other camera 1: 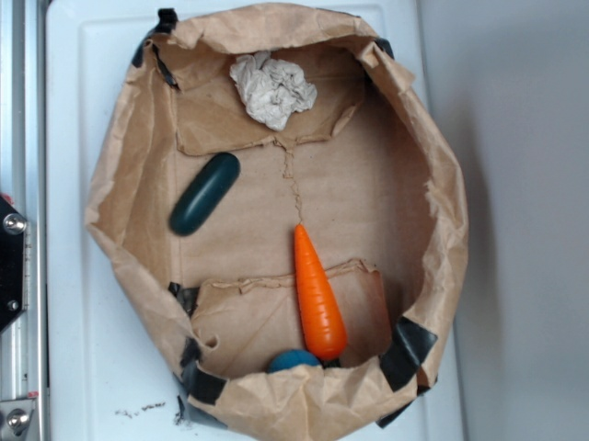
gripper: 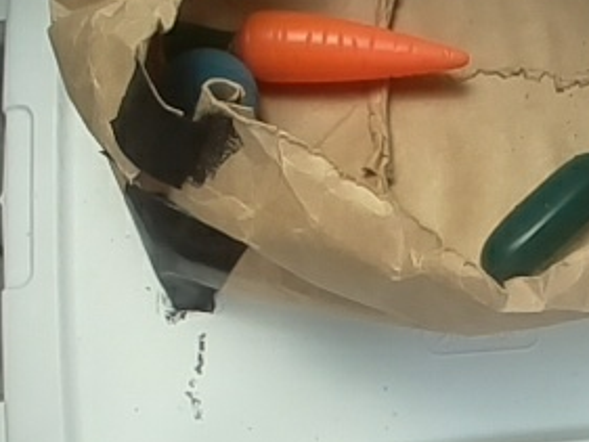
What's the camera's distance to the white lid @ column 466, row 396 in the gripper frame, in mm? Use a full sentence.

The estimated depth of the white lid @ column 466, row 396 in the gripper frame from the camera is 280 millimetres.

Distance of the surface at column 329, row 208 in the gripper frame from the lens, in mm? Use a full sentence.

The scene depth at the surface at column 329, row 208 in the gripper frame is 177 millimetres.

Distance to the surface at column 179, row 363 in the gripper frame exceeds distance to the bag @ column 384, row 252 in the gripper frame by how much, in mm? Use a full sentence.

The range offset of the surface at column 179, row 363 in the gripper frame beyond the bag @ column 384, row 252 in the gripper frame is 136 millimetres.

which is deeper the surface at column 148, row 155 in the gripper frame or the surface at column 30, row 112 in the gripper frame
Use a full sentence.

Comparing how far the surface at column 148, row 155 in the gripper frame and the surface at column 30, row 112 in the gripper frame are from the camera, the farther is the surface at column 30, row 112 in the gripper frame.

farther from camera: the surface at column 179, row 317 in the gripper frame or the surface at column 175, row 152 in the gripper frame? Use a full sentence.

Of the surface at column 179, row 317 in the gripper frame and the surface at column 175, row 152 in the gripper frame, the one farther from the camera is the surface at column 179, row 317 in the gripper frame.

